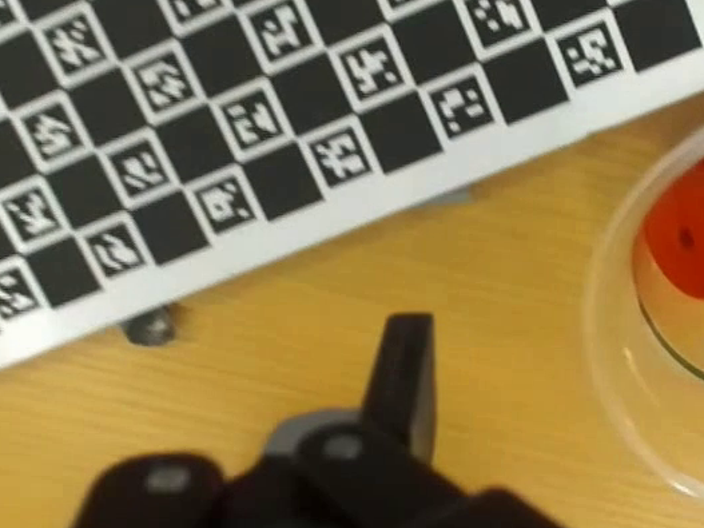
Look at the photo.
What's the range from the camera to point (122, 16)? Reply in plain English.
Point (122, 16) appears at a camera distance of 29.9 cm.
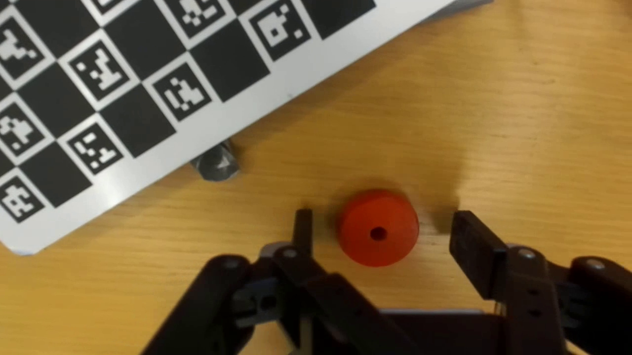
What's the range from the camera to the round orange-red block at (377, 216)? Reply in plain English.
The round orange-red block at (377, 216) appears at a camera distance of 15.7 cm.
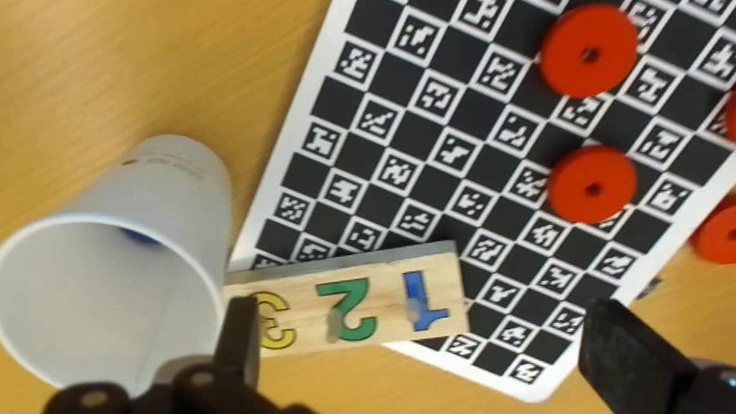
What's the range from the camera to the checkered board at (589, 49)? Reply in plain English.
The checkered board at (589, 49) appears at a camera distance of 26.4 cm.
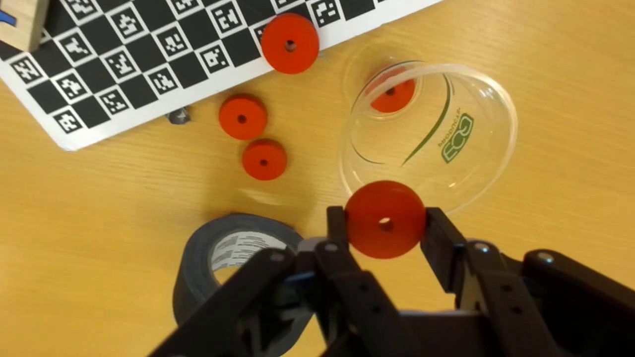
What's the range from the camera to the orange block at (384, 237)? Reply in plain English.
The orange block at (384, 237) appears at a camera distance of 16.5 cm.
